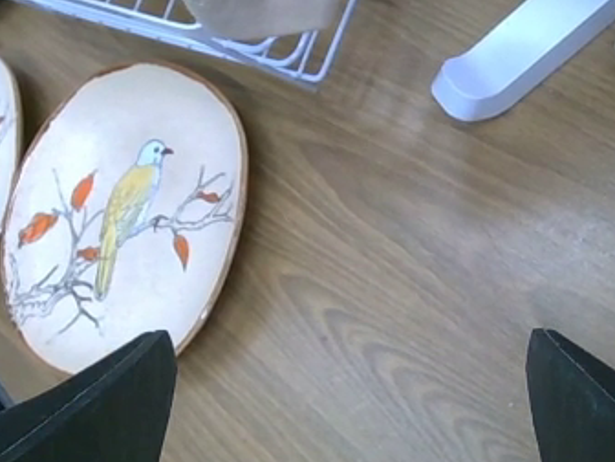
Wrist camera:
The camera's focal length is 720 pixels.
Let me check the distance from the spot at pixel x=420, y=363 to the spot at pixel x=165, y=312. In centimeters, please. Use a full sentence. A string stretched from the spot at pixel x=420, y=363 to the spot at pixel x=165, y=312 would measure 15.7 cm.
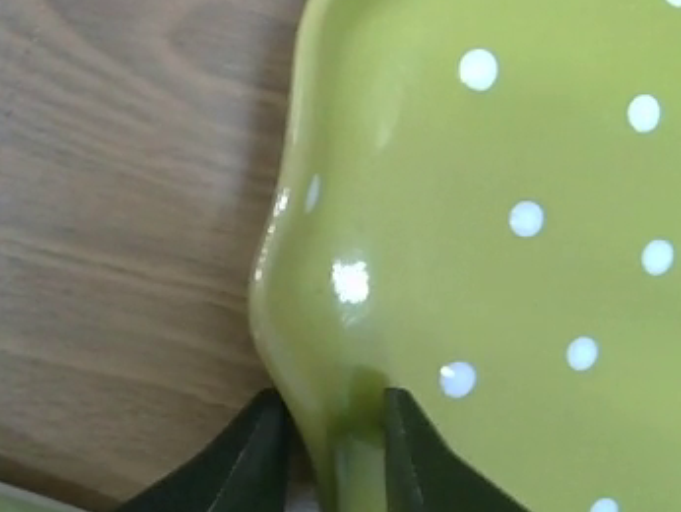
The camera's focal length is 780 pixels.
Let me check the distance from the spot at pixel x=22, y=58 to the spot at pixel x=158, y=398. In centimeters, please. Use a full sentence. A string stretched from the spot at pixel x=22, y=58 to the spot at pixel x=158, y=398 would measure 6.6 cm.
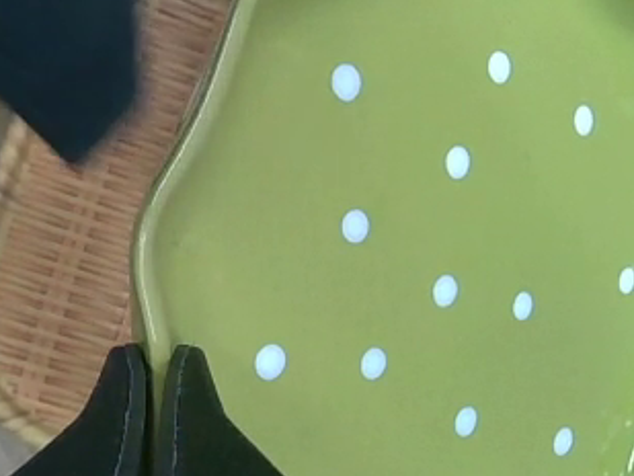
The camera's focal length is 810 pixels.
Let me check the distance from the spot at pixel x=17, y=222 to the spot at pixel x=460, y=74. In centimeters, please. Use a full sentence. A string stretched from the spot at pixel x=17, y=222 to the spot at pixel x=460, y=74 would measure 18.5 cm.
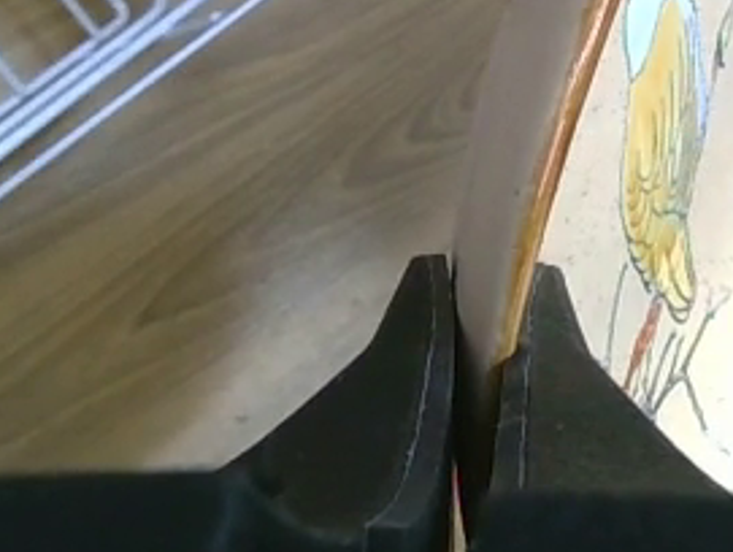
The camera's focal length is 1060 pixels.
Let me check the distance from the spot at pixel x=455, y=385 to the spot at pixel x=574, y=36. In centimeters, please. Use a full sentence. A string stretched from the spot at pixel x=455, y=385 to the spot at pixel x=574, y=36 would measure 3.7 cm.
